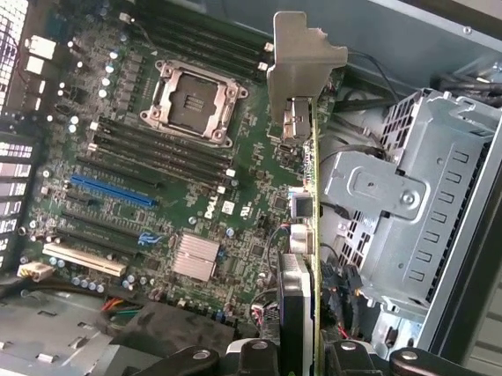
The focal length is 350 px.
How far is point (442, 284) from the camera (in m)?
0.249
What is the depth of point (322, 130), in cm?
38.2
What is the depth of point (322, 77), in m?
0.129
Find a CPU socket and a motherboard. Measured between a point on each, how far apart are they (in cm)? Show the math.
CPU socket: at (195, 99), depth ≈ 36.9 cm
Motherboard: at (169, 176), depth ≈ 37.7 cm
Offset in the image plane ≈ 8.7 cm
Depth offset = 37.7 - 36.9 = 0.8 cm
Total distance = √(offset in the image plane² + depth offset²) = √(8.7² + 0.8²) = 8.7 cm
